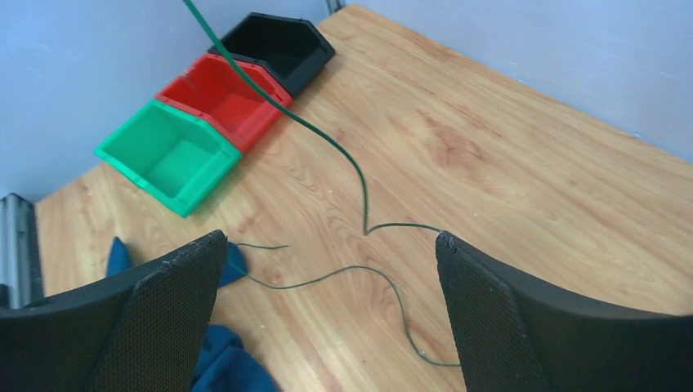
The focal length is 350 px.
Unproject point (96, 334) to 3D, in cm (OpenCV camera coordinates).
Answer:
(-5.1, 2.9, 7.2)

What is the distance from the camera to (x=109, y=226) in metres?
0.528

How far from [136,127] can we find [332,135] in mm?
304

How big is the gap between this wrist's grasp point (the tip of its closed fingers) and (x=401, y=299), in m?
0.244

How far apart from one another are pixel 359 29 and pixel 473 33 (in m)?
0.233

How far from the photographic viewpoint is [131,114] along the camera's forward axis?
66.7 centimetres

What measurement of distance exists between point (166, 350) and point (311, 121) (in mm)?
478

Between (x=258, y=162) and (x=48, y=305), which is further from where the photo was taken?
(x=258, y=162)

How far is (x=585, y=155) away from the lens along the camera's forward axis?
1.330ft

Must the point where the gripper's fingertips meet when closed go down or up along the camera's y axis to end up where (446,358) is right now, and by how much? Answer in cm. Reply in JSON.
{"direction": "down", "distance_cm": 13.4}

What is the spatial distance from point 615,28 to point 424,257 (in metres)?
0.305

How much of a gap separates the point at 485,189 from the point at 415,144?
112mm

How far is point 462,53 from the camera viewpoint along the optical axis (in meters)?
0.553

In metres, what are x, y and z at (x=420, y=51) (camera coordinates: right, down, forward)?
(0.129, -0.239, 0.584)

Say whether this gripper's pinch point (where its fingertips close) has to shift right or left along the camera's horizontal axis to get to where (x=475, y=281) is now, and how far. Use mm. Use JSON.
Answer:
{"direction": "right", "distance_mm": 45}

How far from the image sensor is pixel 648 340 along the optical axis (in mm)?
46

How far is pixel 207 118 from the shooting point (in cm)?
48.7

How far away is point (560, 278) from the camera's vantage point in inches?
13.36

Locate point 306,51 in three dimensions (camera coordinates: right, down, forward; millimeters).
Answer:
(-66, -253, 620)

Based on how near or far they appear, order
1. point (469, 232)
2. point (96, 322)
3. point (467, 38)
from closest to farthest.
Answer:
point (96, 322) → point (469, 232) → point (467, 38)

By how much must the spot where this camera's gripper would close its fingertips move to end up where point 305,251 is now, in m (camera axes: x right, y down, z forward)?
(-0.040, 0.050, 0.275)

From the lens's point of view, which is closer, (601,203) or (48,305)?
(48,305)

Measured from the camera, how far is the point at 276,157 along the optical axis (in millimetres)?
526

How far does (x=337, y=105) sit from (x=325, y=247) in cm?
24.6

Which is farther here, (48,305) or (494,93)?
(494,93)

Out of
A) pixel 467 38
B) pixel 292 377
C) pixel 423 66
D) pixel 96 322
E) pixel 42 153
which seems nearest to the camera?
pixel 96 322

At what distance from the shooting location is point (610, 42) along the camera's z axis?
1.197 feet
